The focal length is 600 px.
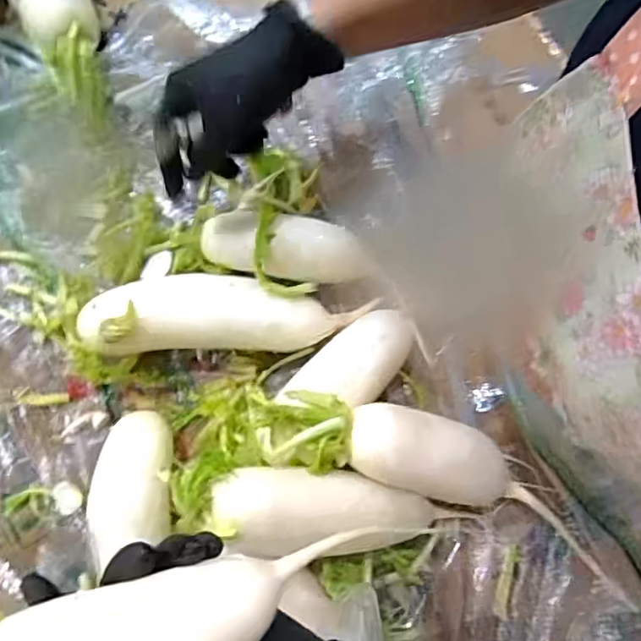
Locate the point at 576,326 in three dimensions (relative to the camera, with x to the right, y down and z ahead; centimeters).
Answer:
(11.8, 0.3, 27.7)

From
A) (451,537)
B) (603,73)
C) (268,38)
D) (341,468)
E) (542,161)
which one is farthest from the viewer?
(451,537)

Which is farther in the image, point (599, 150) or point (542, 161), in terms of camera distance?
point (542, 161)

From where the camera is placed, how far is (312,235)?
0.470m

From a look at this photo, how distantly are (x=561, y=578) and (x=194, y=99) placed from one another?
0.449 meters

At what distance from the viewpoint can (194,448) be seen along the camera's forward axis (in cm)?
50.5

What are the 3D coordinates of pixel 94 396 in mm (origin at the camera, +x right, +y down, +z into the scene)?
(-195, 65, 517)

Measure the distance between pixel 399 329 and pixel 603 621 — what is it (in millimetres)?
274

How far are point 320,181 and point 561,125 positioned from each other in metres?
0.264

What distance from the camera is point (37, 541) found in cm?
50.0

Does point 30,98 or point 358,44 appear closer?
point 358,44

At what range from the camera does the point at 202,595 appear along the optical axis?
0.860 feet

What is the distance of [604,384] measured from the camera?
262mm

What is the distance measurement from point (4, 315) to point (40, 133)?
16.3 cm

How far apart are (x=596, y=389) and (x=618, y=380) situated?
1.5 cm

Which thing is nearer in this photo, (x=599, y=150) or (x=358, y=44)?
(x=599, y=150)

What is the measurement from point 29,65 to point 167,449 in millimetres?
359

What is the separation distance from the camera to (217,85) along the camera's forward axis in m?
0.375

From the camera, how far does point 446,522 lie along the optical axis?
48.8 cm

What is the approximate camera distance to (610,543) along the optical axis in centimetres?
44.5

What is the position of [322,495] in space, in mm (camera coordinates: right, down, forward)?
(1, 122, 418)

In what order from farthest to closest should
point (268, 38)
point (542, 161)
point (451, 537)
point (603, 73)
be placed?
point (451, 537) > point (268, 38) > point (542, 161) > point (603, 73)

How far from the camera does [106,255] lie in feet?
1.682
